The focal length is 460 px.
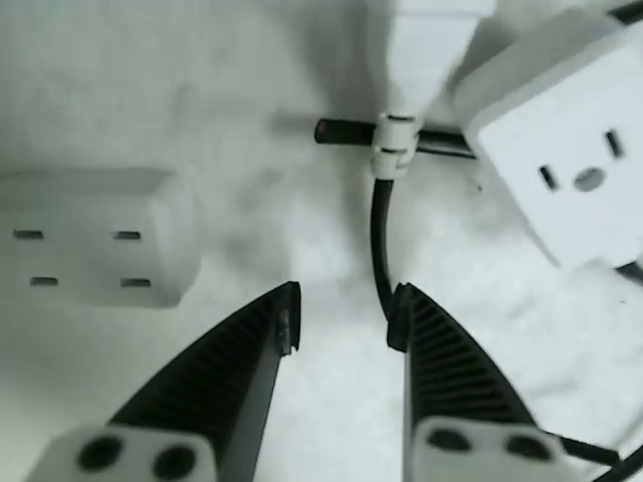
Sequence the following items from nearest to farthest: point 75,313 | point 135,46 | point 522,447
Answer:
point 522,447
point 135,46
point 75,313

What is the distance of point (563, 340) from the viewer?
13.5 centimetres

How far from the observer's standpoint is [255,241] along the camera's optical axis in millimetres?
124

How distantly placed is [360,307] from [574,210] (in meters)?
0.06

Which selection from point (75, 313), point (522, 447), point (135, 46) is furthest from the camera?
point (75, 313)

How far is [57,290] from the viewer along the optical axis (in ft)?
0.38

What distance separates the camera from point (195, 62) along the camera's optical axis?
10.5 centimetres

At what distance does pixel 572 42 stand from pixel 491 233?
50mm

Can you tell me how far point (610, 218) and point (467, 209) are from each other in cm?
3.2

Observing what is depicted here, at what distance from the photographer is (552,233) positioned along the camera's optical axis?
0.320 feet

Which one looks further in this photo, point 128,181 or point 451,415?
point 128,181

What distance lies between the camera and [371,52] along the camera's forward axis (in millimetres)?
100

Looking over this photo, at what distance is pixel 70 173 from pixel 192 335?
5.7 cm

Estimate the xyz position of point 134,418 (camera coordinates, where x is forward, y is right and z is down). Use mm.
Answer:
(83, -33, 33)

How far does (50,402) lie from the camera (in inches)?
5.91

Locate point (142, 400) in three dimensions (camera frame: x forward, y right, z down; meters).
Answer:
(0.088, -0.033, 0.031)

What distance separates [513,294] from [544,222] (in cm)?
3.9

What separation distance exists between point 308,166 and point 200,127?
0.03 metres

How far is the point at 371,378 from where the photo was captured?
14.3cm

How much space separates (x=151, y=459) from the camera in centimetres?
7.0

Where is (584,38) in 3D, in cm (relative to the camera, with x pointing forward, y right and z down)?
(8.5, 5.0, -3.7)

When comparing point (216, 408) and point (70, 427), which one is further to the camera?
point (70, 427)

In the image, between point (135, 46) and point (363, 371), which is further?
point (363, 371)
